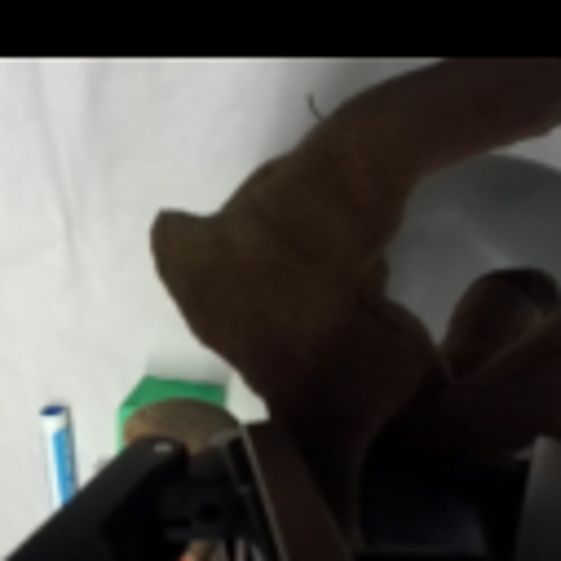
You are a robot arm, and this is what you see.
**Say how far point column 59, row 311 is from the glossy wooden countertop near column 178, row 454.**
not in this picture

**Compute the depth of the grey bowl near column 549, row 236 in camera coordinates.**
12.3 in

